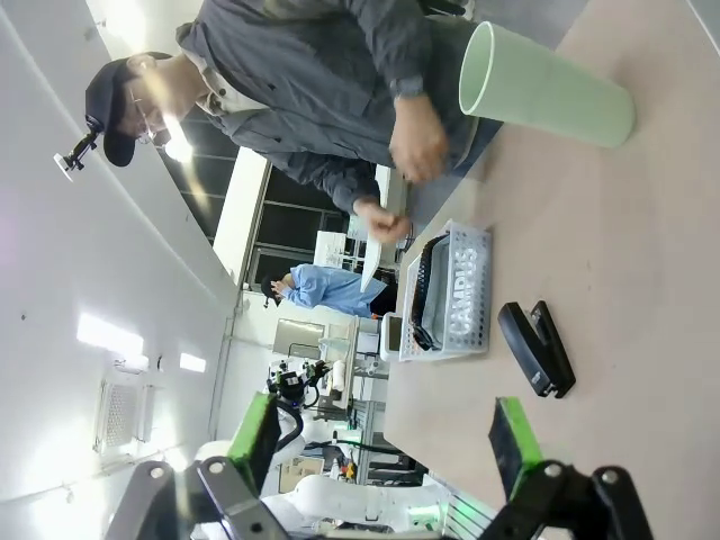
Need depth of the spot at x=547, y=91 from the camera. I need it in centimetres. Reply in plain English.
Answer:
Maybe 28.8 centimeters.
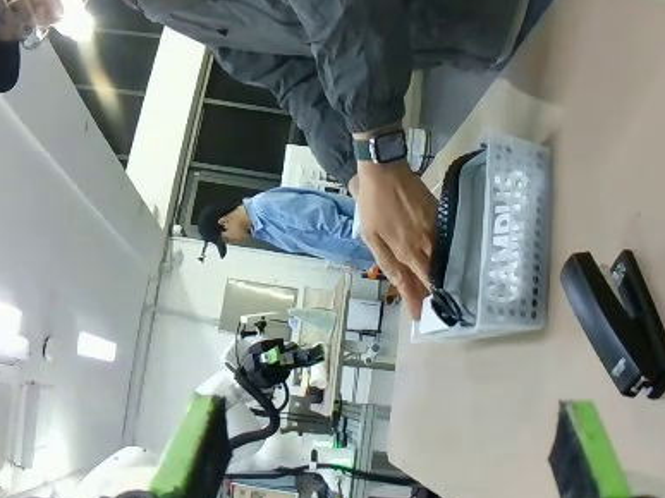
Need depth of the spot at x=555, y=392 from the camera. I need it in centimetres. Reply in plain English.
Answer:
Maybe 53.8 centimeters.
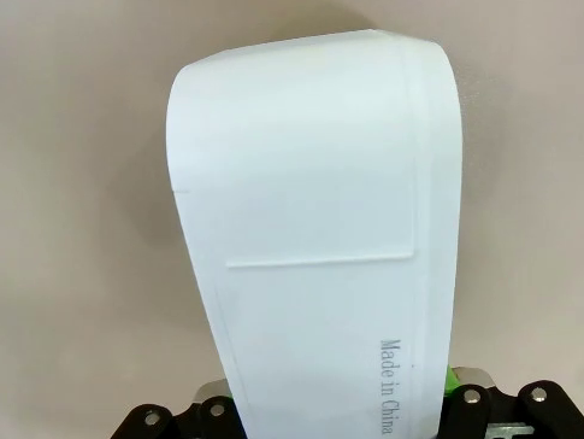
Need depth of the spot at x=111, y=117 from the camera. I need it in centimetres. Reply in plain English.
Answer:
Maybe 13.7 centimeters.
